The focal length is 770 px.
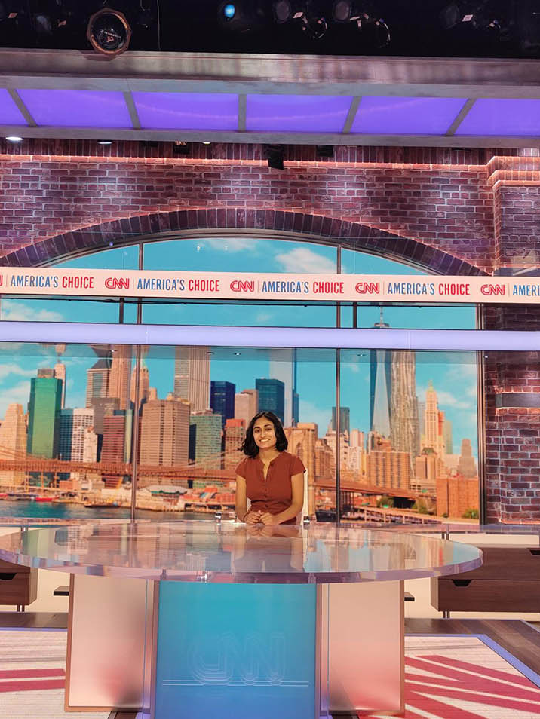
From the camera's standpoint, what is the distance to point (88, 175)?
6.90 metres

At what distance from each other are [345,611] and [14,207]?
4.88m

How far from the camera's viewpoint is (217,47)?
5413mm

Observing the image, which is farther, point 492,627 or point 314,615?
point 492,627

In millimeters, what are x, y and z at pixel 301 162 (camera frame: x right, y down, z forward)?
(281, -1784, 7020)

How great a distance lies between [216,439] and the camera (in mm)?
6807

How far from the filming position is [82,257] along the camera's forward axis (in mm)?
6923

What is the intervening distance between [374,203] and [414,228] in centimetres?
43

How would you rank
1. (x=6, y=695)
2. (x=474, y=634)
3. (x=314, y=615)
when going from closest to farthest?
1. (x=314, y=615)
2. (x=6, y=695)
3. (x=474, y=634)

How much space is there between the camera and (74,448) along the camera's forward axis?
674cm

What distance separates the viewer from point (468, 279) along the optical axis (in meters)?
5.73

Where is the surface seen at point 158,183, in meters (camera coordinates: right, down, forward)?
(-1.01, -1.58, 6.92)

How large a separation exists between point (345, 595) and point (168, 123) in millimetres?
4064

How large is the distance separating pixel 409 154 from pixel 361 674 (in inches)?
192

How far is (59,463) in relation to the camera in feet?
22.1

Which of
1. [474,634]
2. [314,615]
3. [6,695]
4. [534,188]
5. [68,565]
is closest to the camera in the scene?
[68,565]

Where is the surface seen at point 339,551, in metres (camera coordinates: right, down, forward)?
(0.23, 0.65, 2.62)

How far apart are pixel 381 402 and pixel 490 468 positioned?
1.09m

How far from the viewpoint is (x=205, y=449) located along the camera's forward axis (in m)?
6.81

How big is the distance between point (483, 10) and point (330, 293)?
2065mm

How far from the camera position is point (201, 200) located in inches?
273

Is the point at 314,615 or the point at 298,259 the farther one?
the point at 298,259
